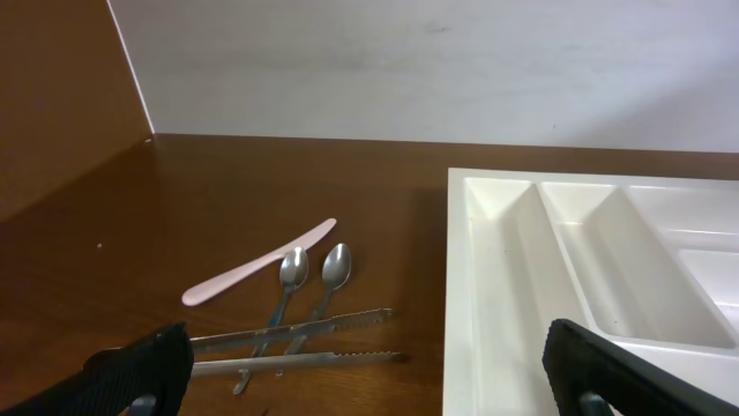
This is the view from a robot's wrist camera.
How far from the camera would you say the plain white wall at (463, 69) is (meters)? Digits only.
0.542
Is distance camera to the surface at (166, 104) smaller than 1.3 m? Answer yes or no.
Yes.
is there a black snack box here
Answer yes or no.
No.
